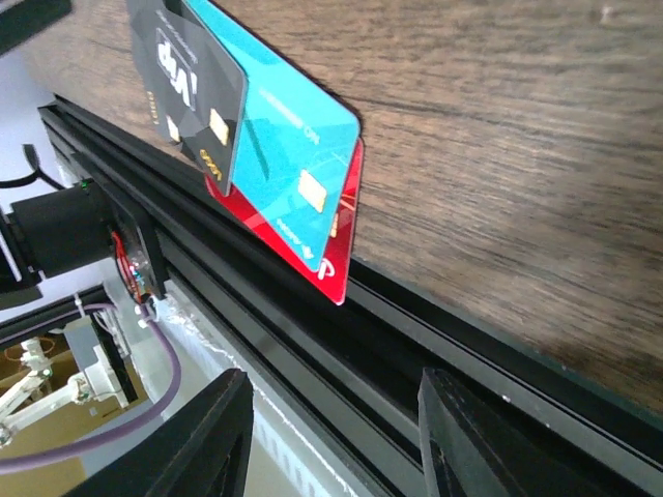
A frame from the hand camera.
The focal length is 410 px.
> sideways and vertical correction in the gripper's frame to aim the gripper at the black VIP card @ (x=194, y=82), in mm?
Left by 52 millimeters; up by 64 millimeters.
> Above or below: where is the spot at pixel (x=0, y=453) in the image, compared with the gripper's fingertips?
Below.
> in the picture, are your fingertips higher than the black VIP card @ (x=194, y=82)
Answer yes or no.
No.
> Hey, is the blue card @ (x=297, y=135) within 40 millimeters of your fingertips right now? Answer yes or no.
No.
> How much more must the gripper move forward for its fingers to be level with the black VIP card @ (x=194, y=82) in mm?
85 millimeters.
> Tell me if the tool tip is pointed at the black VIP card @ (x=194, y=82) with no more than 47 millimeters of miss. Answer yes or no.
No.
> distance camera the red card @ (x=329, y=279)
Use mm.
123 millimeters.
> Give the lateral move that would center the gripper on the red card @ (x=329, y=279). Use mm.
Left by 2 millimeters.
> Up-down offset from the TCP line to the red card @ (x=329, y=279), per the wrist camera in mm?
Up by 11 millimeters.
